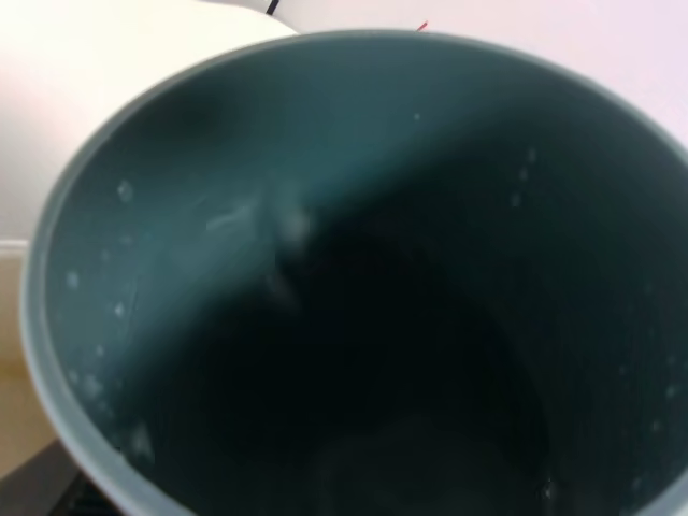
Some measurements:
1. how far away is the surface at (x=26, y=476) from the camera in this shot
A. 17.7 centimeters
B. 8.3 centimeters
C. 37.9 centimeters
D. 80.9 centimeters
B. 8.3 centimeters
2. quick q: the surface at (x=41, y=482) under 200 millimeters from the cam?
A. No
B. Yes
B. Yes
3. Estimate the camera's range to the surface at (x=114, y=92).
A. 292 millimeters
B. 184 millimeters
A. 292 millimeters
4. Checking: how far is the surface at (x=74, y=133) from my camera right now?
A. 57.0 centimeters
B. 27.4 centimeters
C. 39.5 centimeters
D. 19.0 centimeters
B. 27.4 centimeters
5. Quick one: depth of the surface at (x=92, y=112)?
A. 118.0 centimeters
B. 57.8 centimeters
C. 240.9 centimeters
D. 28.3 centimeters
D. 28.3 centimeters
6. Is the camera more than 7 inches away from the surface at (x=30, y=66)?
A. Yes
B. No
A. Yes
